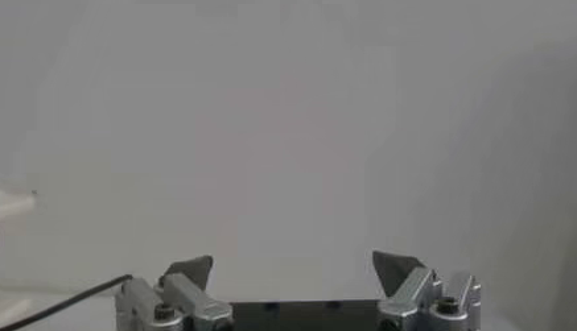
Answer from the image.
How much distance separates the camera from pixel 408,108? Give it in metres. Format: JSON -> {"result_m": 0.554}
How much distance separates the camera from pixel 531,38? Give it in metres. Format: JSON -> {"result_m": 0.554}
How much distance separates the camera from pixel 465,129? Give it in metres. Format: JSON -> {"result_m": 0.560}
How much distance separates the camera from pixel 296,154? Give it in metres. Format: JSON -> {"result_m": 0.555}
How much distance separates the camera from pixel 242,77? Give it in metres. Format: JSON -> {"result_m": 0.542}
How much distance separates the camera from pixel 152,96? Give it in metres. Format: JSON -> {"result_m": 0.541}
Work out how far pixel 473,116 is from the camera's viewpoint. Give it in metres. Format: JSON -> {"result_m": 0.560}
